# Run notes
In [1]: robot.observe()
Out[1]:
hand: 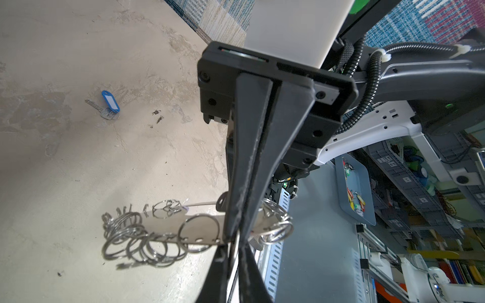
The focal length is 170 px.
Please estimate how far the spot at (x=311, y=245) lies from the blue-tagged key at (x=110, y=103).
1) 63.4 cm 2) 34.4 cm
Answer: 1
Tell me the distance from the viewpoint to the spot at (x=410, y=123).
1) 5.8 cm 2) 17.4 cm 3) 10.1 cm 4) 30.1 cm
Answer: 4
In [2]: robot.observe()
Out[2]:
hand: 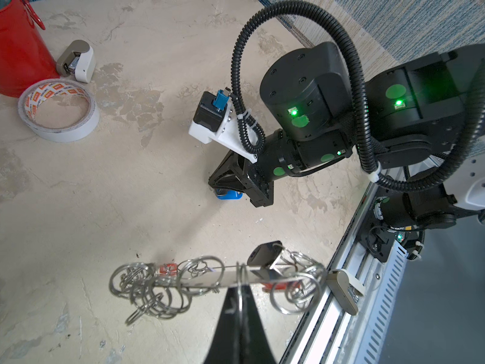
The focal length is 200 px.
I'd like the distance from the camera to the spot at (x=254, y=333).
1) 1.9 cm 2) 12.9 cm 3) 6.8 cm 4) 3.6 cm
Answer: 3
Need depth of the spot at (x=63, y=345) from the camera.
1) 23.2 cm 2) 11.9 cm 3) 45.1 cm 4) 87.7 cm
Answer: 1
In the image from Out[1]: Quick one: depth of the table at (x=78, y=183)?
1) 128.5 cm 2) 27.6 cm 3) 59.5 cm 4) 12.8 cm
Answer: 2
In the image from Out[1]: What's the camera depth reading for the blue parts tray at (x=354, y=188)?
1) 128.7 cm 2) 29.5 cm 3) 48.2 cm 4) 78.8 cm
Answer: 4
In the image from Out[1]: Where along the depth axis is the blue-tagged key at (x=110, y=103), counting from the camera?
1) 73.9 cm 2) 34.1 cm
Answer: 2
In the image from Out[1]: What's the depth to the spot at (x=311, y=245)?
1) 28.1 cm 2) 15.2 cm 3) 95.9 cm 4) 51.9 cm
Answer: 4
